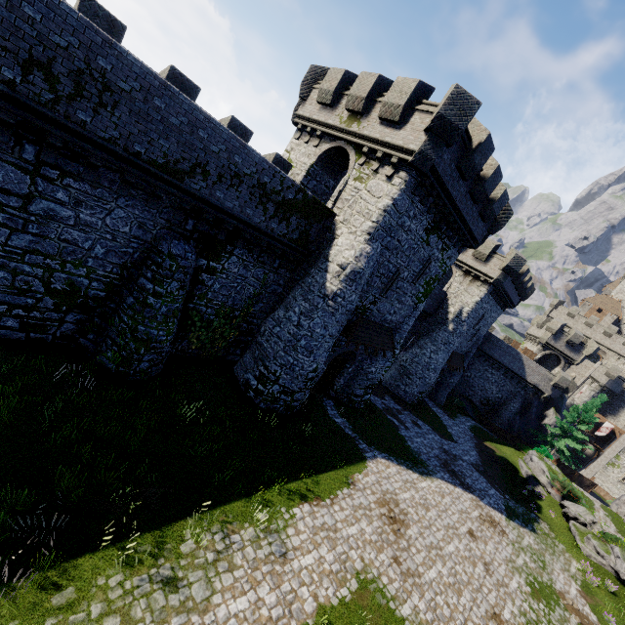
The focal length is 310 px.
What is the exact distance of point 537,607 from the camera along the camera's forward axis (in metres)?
14.7

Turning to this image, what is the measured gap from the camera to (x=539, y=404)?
42.2m

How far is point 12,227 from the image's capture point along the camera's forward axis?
377 inches

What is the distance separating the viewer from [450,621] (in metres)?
11.2

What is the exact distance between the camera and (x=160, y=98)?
9.52 metres

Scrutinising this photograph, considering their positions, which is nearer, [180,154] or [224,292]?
[180,154]

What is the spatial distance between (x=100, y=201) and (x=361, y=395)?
1961cm

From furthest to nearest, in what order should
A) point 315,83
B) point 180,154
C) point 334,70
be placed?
1. point 315,83
2. point 334,70
3. point 180,154

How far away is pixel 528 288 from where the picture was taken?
33.5m

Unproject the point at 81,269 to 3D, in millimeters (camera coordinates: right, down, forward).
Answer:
(-8372, -1575, 11328)

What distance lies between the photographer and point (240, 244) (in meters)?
14.4

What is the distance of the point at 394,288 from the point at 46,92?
1658cm

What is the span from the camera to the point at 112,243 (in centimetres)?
1146

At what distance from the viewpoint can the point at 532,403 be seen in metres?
42.1

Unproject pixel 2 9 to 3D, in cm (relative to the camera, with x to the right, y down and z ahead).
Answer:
(-697, -682, 703)

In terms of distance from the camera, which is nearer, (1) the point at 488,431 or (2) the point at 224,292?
(2) the point at 224,292

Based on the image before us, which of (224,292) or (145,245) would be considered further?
(224,292)

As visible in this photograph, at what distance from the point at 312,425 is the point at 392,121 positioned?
1601 centimetres

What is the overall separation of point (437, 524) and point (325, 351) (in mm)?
10357

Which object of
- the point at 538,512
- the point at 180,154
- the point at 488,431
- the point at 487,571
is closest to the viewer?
the point at 180,154

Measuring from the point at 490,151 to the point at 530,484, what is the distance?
2988cm

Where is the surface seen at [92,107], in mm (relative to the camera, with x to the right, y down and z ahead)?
(-6177, -5739, 8766)

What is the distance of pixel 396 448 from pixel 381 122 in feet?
64.4
